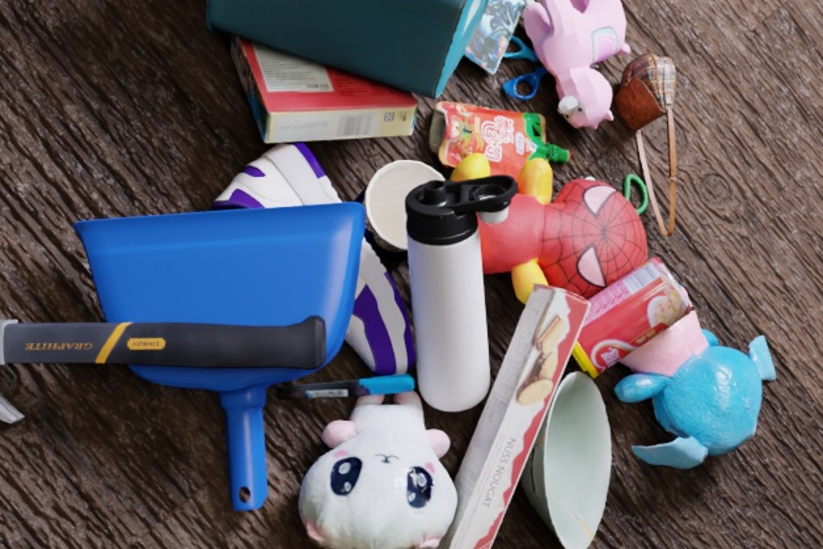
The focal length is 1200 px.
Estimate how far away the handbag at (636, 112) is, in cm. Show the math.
Edges: (661, 55), (664, 234)
Real size parallel to the image plane ≈ 19.2 cm
Size in pixels = √((664 - 661)² + (234 - 55)²) = 179 px
Depth = focal length × real size / size in pixels = 1200 × 19.2 / 179 = 128.7 cm
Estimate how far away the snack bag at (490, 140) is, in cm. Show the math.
Edges: (428, 134), (569, 152)
Real size parallel to the image plane ≈ 14.7 cm
Size in pixels = √((569 - 428)² + (152 - 134)²) = 142 px
Depth = focal length × real size / size in pixels = 1200 × 14.7 / 142 = 124.2 cm
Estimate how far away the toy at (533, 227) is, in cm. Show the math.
Edges: (452, 174), (647, 259)
Real size parallel to the image plane ≈ 21.3 cm
Size in pixels = √((647 - 452)² + (259 - 174)²) = 213 px
Depth = focal length × real size / size in pixels = 1200 × 21.3 / 213 = 120.0 cm
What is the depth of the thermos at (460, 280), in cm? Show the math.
Edges: (463, 179), (463, 411)
Real size parallel to the image plane ≈ 21.0 cm
Size in pixels = 411 - 179 = 232 px
Depth = focal length × real size / size in pixels = 1200 × 21.0 / 232 = 108.6 cm
